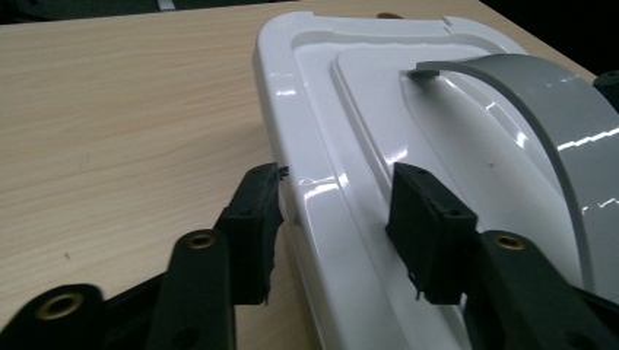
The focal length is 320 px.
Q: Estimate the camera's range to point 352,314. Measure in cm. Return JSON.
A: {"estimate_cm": 8.5}
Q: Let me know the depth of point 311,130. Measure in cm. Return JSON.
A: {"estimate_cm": 12.3}
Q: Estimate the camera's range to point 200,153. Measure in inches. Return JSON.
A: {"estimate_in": 10.8}
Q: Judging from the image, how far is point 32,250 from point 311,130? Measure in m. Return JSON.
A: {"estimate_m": 0.210}
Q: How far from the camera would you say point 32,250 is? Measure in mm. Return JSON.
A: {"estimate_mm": 205}
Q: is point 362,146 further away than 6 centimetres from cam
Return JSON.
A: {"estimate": true}
